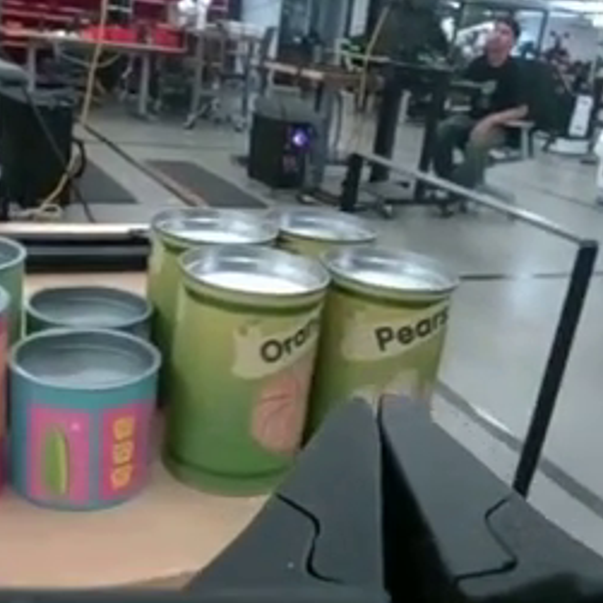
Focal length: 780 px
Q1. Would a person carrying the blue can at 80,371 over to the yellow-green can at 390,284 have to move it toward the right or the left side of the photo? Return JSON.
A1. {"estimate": "right"}

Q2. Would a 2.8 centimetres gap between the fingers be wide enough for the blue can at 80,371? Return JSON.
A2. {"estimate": false}

